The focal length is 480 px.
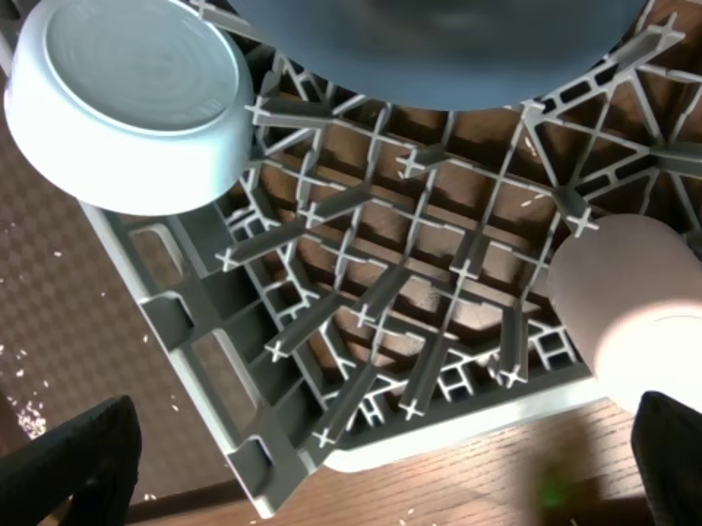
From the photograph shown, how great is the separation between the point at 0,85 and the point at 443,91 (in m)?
0.37

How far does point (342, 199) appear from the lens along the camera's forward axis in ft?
0.83

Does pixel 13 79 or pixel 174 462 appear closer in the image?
pixel 13 79

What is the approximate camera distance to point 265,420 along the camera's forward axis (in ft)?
0.96

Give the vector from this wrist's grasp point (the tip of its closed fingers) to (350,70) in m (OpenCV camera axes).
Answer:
(-0.008, -0.103, 0.074)

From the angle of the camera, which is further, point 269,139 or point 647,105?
point 269,139

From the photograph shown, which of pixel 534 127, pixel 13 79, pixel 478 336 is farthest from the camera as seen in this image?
pixel 478 336

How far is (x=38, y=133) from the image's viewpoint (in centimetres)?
22.2

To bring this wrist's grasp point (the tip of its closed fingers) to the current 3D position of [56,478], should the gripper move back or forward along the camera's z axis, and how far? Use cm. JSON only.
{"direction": "back", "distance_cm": 2.0}

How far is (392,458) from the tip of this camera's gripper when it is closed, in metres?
0.24

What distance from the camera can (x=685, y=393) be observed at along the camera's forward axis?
0.17 m

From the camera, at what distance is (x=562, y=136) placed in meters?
0.25

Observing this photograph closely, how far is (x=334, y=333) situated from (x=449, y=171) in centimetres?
13.6

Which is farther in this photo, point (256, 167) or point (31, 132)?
point (256, 167)

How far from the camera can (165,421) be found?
16.36 inches

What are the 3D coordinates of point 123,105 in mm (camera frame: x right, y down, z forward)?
(-98, -69, 214)

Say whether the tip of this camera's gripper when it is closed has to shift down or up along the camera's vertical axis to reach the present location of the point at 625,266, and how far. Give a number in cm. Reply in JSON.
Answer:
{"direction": "up", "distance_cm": 3.3}

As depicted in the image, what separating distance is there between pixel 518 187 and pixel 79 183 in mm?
229

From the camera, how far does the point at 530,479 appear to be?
1.057ft

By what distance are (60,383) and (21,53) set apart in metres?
0.33

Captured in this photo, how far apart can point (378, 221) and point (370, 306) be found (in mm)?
91

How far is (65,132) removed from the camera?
0.706ft

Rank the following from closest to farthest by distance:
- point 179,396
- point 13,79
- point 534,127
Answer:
point 13,79 < point 534,127 < point 179,396

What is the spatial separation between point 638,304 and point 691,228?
0.326 feet

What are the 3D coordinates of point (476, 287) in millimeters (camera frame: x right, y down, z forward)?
(80, 15, 298)

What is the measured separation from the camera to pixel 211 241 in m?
0.31

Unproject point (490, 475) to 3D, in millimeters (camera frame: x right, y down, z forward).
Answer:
(100, 152, 331)
